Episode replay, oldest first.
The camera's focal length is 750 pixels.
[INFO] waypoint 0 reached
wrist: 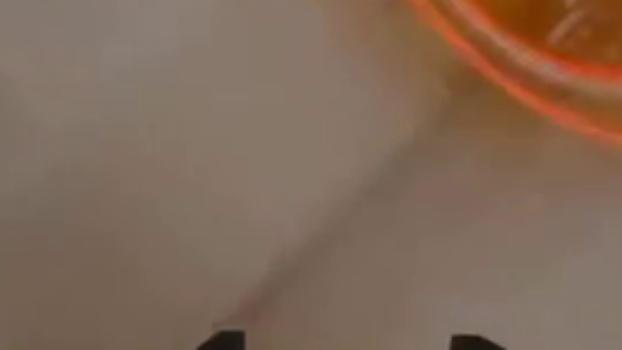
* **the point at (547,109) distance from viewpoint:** 17.0 cm
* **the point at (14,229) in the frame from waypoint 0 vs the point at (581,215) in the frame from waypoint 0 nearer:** The point at (14,229) in the frame from waypoint 0
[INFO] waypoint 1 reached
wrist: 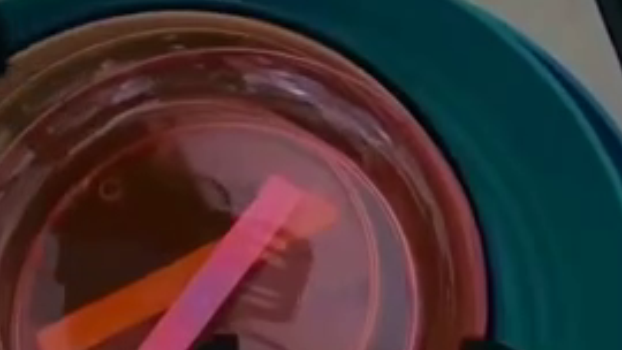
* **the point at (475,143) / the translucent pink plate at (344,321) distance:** 7.7 cm
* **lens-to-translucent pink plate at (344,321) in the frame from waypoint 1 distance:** 21.6 cm
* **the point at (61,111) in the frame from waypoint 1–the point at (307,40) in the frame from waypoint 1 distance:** 8.3 cm
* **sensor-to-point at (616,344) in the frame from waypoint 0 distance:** 17.1 cm
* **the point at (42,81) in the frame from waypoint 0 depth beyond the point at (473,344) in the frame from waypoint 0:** 3.4 cm
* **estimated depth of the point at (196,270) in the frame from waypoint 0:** 14.1 cm
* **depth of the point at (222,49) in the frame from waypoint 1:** 24.7 cm
